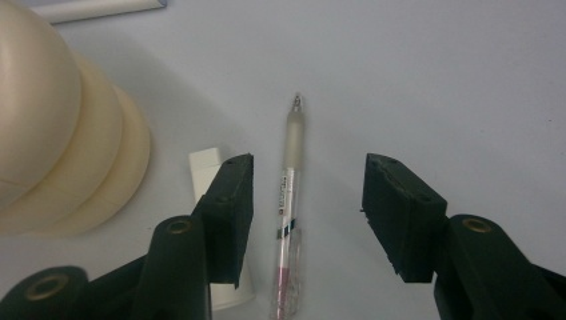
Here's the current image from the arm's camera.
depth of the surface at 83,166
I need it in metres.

~0.131 metres

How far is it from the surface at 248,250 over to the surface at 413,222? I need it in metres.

~0.120 metres

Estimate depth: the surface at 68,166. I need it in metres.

~0.125 metres

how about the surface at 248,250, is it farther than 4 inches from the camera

yes

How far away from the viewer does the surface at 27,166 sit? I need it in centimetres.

~10.7 centimetres

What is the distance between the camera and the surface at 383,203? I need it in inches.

~3.3 inches

